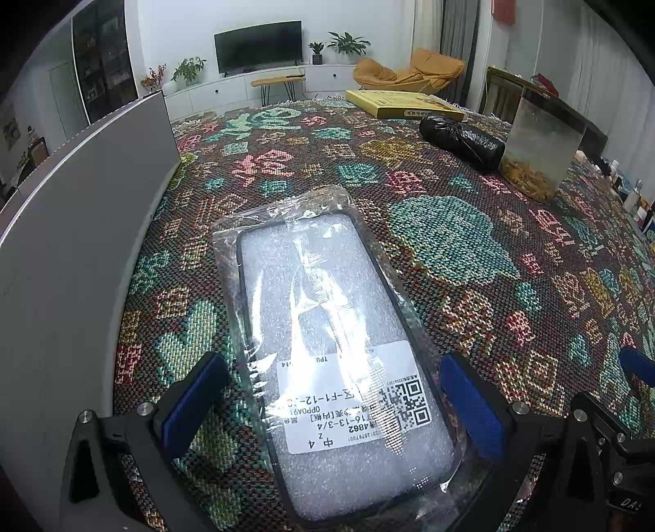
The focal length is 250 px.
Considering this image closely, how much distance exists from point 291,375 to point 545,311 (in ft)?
0.532

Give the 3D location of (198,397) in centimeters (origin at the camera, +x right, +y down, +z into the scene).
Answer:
(-4.9, 4.3, 7.7)

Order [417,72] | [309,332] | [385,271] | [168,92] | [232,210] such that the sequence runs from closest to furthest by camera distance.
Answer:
1. [309,332]
2. [385,271]
3. [232,210]
4. [417,72]
5. [168,92]

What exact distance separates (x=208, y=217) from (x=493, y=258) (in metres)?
0.208

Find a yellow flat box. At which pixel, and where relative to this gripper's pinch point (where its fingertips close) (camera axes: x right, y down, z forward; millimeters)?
(402, 104), offset (110, -307, 179)

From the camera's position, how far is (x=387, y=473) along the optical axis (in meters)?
0.079

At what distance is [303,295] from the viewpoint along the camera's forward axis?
5.12 inches

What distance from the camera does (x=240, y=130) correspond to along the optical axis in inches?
11.26

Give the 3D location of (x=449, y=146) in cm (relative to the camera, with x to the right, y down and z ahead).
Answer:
(13.5, -15.4, 23.6)

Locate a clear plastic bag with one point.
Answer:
[327,339]

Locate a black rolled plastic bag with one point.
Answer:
(462, 141)

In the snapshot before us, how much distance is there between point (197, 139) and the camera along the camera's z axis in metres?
0.282

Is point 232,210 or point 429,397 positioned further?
point 232,210

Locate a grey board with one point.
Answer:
[81, 212]

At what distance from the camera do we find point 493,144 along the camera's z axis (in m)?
0.198

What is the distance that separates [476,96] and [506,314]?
2.550m

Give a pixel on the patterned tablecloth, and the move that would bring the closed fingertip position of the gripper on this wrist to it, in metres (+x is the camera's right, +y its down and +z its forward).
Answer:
[470,245], offset (0.096, -0.059, 0.024)

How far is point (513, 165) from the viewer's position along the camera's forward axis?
202 millimetres

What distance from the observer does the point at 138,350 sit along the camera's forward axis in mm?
108

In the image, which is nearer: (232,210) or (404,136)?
(232,210)

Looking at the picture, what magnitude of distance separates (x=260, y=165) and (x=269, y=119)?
6.29 inches

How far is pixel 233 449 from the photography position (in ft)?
0.276
